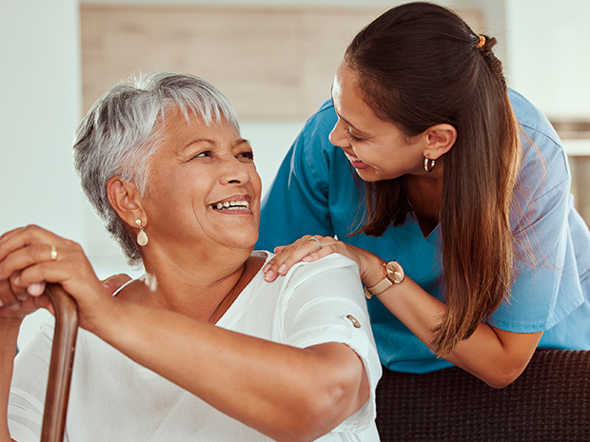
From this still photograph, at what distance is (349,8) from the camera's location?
390 cm

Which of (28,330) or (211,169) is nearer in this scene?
(211,169)

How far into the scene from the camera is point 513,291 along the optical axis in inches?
50.8

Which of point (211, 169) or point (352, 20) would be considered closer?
point (211, 169)

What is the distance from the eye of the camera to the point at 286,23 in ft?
12.5

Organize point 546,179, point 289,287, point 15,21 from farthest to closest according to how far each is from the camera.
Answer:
point 15,21 > point 546,179 > point 289,287

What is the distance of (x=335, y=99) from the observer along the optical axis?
4.20 ft

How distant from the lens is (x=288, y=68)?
3.84 m

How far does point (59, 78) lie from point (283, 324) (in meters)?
1.88

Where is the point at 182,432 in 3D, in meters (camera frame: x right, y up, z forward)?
(-0.17, -0.33, 1.07)

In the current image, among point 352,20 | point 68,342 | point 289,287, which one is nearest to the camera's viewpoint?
point 68,342

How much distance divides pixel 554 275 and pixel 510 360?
0.18 m

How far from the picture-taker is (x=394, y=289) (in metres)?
1.27

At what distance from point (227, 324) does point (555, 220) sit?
631 mm

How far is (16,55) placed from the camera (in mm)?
2560

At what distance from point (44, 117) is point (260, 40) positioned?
1.53 m

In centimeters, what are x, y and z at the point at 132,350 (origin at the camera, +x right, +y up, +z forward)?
(-17, -14, 73)

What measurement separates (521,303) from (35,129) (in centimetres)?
196

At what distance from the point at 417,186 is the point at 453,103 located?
28 centimetres

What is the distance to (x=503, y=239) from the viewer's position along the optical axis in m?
1.23

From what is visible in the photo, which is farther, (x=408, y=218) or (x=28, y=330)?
(x=28, y=330)

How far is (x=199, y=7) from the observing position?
3.69 meters

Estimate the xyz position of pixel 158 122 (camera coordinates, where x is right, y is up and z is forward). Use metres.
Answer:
(-0.24, 0.17, 1.20)
